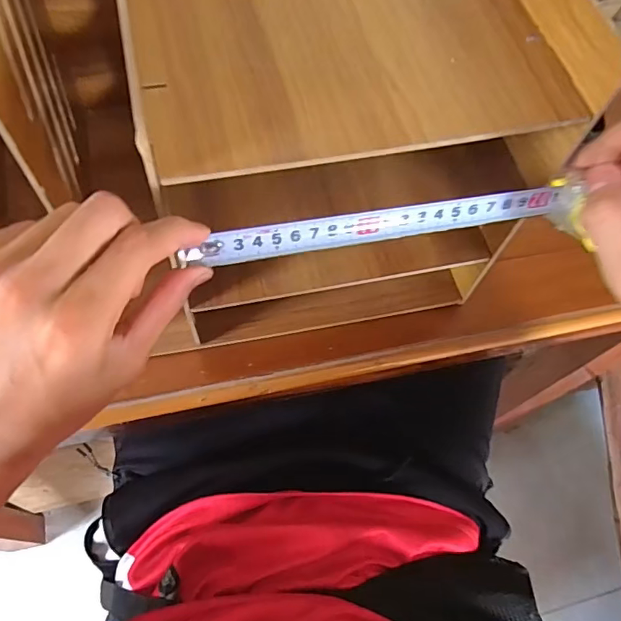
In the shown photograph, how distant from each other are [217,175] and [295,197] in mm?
90

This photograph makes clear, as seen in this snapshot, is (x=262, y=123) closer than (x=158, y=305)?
No

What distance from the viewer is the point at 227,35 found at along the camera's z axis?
0.295m

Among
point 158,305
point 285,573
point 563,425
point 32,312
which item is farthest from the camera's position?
point 563,425

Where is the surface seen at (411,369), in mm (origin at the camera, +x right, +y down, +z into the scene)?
(92, 57, 464)

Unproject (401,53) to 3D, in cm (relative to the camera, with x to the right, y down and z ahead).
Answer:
(4.9, -14.2, 29.9)

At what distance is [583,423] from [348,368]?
2.954 ft

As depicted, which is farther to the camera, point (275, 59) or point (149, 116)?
point (275, 59)

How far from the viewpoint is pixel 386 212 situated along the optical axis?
0.272 metres

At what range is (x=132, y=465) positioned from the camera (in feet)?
1.497

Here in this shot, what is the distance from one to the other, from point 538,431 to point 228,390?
0.968 m

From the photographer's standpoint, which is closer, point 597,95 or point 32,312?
point 32,312

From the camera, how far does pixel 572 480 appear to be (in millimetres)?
1103

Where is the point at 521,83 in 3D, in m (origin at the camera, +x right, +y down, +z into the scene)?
(0.113, -0.121, 0.292)

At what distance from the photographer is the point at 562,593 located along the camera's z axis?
1027mm

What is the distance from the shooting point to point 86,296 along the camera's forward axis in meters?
0.190

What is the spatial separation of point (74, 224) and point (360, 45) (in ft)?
0.637

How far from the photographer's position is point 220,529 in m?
0.384

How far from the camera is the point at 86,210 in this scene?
20.2 centimetres

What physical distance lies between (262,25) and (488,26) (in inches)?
5.15

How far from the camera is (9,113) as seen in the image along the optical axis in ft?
0.931

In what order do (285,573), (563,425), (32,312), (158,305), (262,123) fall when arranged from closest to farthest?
(32,312), (158,305), (262,123), (285,573), (563,425)

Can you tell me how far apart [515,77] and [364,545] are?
1.079ft
